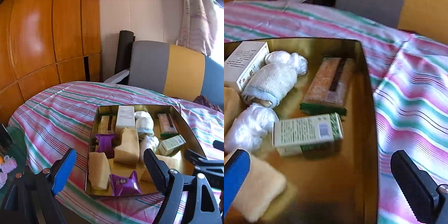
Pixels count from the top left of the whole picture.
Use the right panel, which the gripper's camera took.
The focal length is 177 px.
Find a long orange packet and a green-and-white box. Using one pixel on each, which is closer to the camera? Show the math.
Long orange packet: at (331, 83), depth ≈ 23.1 cm
Green-and-white box: at (307, 133), depth ≈ 17.5 cm
Compare the depths: 17.5 < 23.1
Closer to the camera: green-and-white box
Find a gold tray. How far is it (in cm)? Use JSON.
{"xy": [371, 128], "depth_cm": 17.5}
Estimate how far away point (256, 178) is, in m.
0.141
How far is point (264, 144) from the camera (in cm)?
21.0
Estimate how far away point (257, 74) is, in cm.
23.1
